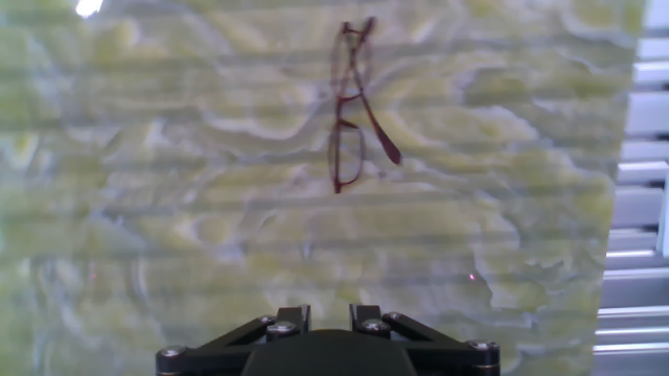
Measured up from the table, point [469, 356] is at 222 millimetres.
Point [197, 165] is 0 millimetres above the table.
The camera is 347 millimetres above the table.
